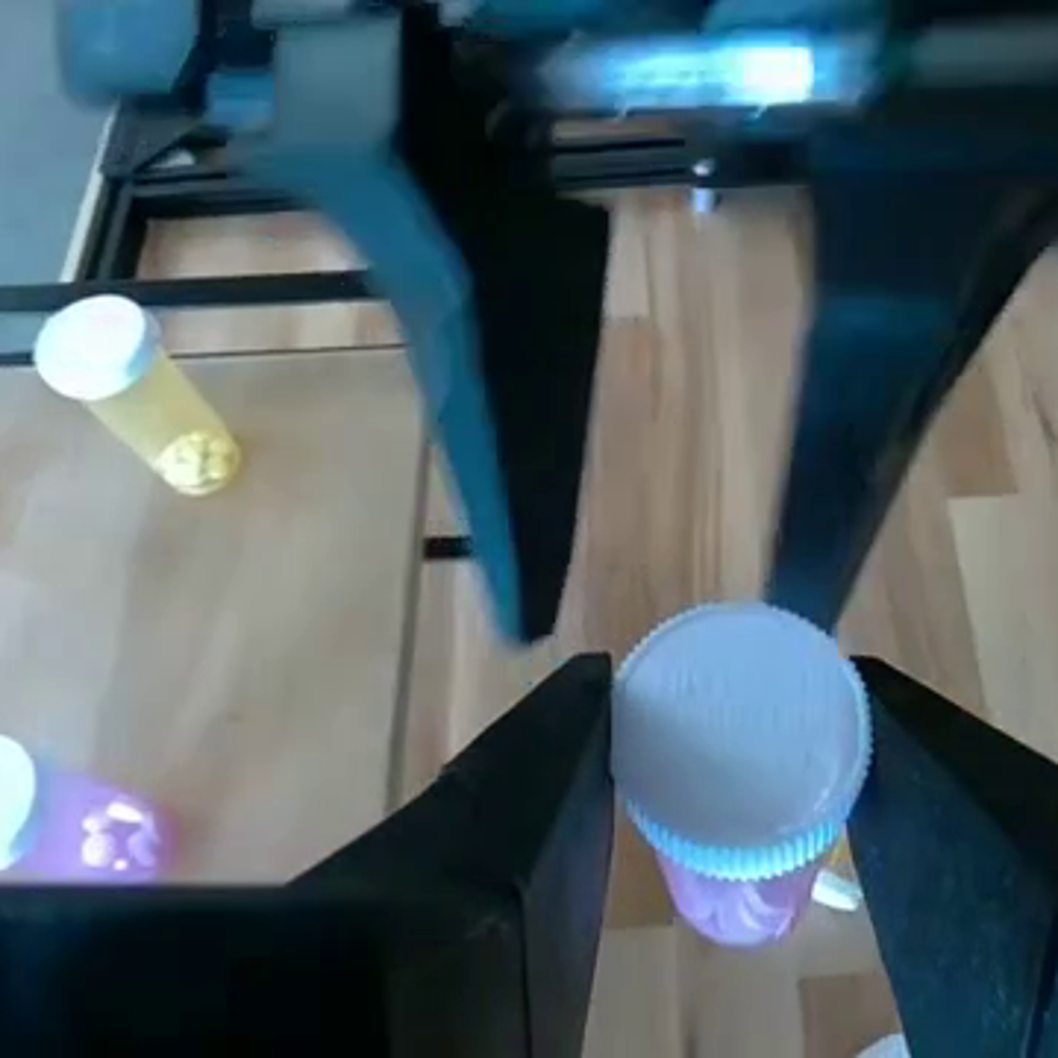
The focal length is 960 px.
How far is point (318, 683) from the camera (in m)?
0.251
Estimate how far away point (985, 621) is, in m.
0.403
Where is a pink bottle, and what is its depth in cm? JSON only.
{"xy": [7, 818], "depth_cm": 18.4}
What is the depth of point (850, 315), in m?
0.135
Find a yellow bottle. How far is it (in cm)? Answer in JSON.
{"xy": [104, 365], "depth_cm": 23.0}
